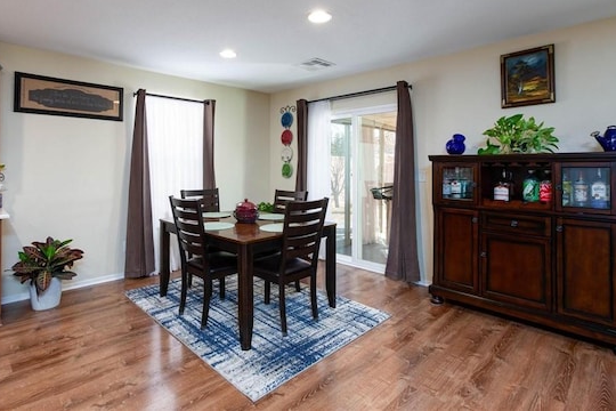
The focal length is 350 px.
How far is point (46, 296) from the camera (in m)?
3.082
